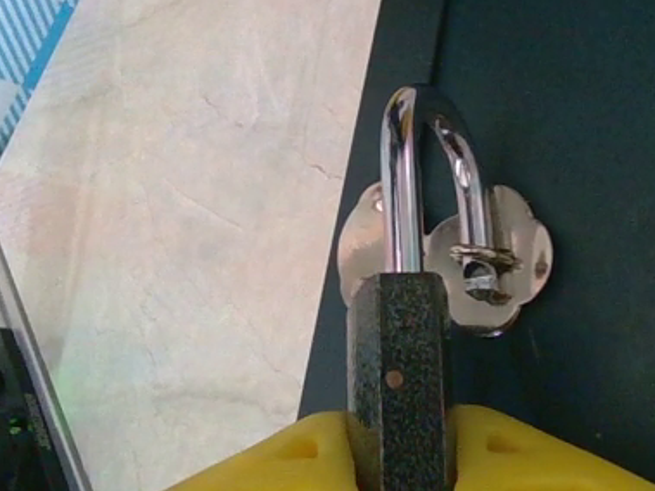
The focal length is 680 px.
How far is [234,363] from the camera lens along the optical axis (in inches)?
13.37

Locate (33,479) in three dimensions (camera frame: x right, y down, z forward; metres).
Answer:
(-0.175, 0.140, 0.435)

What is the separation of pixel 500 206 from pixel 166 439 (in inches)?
12.30

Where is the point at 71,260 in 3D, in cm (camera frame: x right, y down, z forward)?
(-17.1, 0.9, 47.8)

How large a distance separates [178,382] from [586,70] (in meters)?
0.32

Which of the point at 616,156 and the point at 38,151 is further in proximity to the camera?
the point at 38,151

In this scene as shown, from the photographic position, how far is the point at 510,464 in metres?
0.07

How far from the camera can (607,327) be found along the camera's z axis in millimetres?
79

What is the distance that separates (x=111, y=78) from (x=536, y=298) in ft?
1.51

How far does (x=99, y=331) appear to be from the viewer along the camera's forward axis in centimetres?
43.4

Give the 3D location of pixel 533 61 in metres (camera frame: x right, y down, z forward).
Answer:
(0.030, -0.026, 0.094)

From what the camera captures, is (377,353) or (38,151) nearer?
(377,353)

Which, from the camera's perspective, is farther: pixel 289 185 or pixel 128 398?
pixel 128 398

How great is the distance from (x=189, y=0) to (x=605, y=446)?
421 millimetres

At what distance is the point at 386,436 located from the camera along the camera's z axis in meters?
0.07

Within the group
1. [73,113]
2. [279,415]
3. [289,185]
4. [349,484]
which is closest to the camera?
[349,484]

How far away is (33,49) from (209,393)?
427 mm

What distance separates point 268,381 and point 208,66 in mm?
195

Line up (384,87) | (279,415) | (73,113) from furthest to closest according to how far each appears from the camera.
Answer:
(73,113) → (279,415) → (384,87)

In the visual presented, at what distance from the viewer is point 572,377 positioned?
0.268 feet

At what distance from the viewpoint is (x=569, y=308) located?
0.08 meters

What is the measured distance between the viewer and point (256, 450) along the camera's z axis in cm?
8.3

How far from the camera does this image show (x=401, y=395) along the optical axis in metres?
0.08
